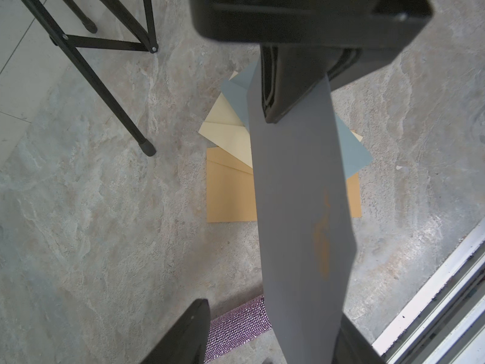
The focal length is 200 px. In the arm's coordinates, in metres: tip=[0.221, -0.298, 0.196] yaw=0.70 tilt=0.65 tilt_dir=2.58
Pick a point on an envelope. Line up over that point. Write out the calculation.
Envelope: pixel (230, 196)
Spot straight below the gripper: (294, 252)
Gap right in the picture ≈ -0.090 m
Gap up in the picture ≈ 0.072 m
Picture right, in the arm's axes = (cos(yaw), sin(yaw)) = (cos(0.70), sin(0.70)) = (0.765, 0.644)
Picture up, in the arm's axes = (-sin(yaw), cos(yaw)) = (-0.644, 0.765)
Move = gap right × picture right + gap up × picture up = -0.090 × (0.765, 0.644) + 0.072 × (-0.644, 0.765) = (-0.115, -0.003) m
New position = tip + move = (0.221, -0.298) + (-0.115, -0.003) = (0.106, -0.301) m
Length of the move = √((-0.115)² + (-0.003)²) = 0.115 m
Lined up before moving (within 0.02 m)? 0.115 ≥ 0.02, so no
